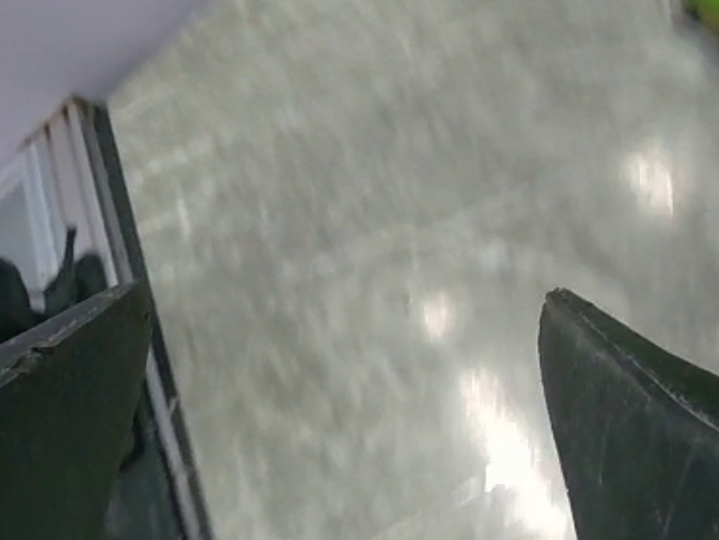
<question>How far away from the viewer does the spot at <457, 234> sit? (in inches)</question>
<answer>19.1 inches.</answer>
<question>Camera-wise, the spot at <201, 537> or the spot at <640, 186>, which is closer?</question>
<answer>The spot at <640, 186>.</answer>
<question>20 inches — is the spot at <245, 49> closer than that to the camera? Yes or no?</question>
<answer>No.</answer>
